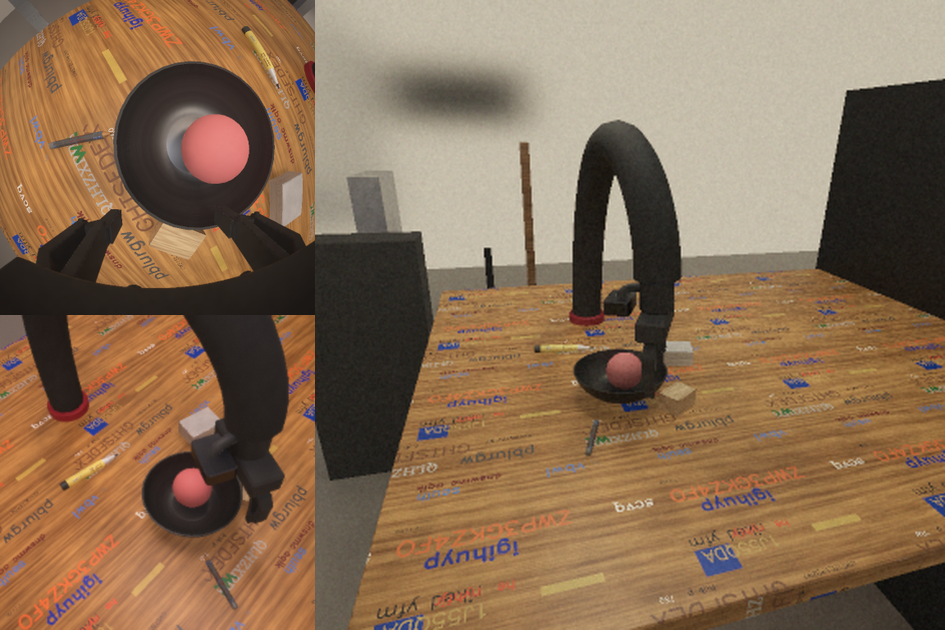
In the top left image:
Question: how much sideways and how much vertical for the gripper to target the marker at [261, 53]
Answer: right 15.9 centimeters; up 22.2 centimeters

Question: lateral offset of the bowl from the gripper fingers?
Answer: left 0.5 centimeters

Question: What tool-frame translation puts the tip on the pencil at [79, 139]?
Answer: left 10.5 centimeters; up 7.5 centimeters; forward 3.8 centimeters

